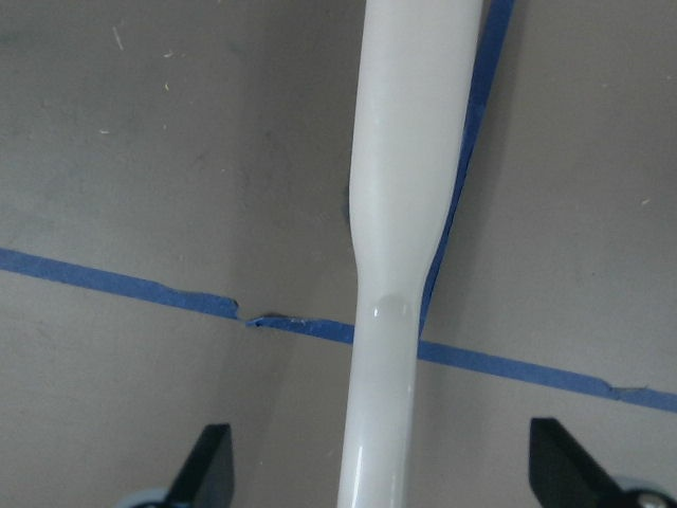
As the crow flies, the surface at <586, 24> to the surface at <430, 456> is 21.6 centimeters.
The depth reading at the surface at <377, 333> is 17.1 centimeters.
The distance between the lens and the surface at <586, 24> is 21.3 centimeters.
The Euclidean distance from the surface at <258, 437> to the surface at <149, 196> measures 12.8 centimeters.
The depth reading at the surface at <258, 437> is 24.5 centimeters.
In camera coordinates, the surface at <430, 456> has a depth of 25.2 centimeters.
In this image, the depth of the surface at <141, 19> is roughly 20.5 centimeters.
